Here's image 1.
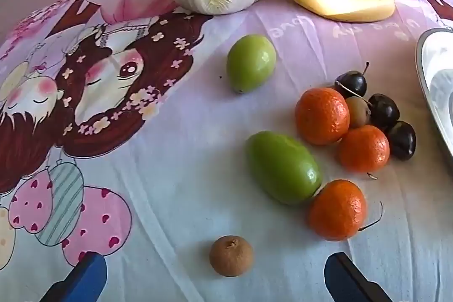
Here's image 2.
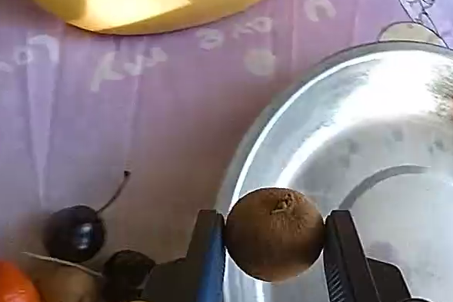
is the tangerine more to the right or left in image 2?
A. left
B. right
A
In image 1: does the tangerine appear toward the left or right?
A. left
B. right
B
